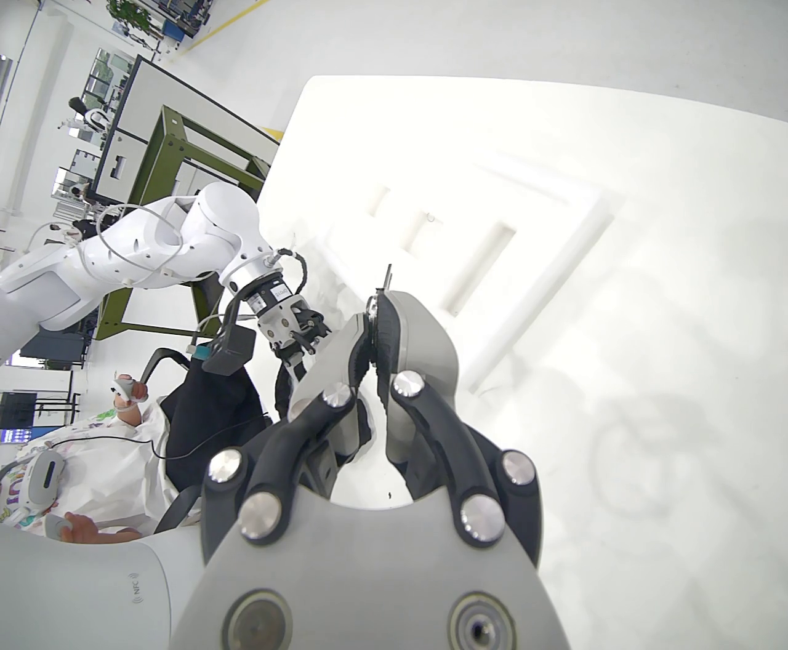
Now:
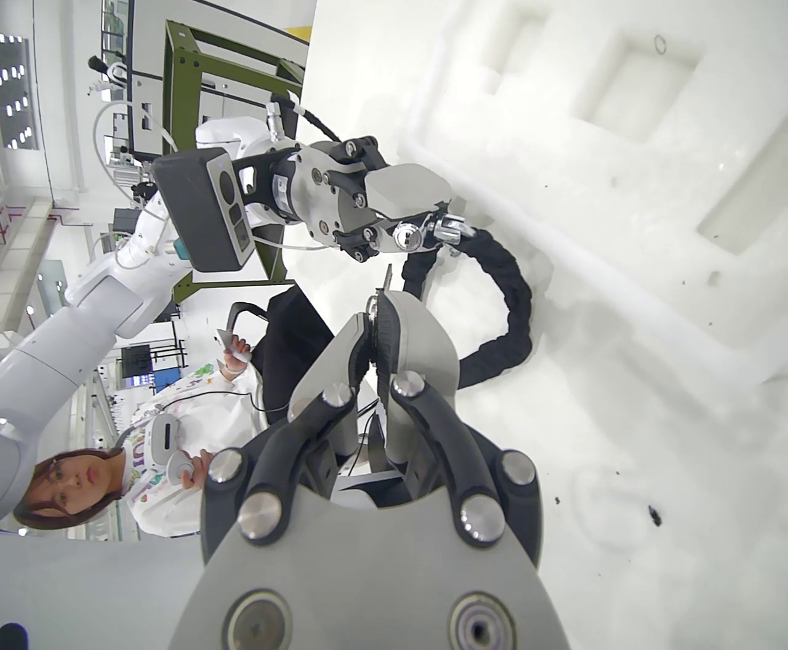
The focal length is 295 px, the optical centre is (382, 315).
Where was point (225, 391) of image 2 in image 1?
[124, 437]
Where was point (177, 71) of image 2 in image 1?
[164, 151]
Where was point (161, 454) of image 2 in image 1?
[38, 493]
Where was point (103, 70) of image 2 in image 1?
[82, 111]
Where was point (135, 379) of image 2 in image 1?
[8, 434]
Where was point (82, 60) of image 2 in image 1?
[62, 95]
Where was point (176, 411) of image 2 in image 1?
[66, 451]
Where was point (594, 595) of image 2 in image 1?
hidden
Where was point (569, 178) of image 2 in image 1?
[393, 276]
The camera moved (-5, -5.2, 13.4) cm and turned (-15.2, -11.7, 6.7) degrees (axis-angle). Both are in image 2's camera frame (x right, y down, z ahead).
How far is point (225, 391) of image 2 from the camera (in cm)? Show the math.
Match in image 1: (124, 437)
Lens distortion: too large to triangulate
Depth by eye: about 89.9 cm
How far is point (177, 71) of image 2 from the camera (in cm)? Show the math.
Match in image 1: (164, 151)
Lens distortion: too large to triangulate
Depth by eye: about 54.8 cm
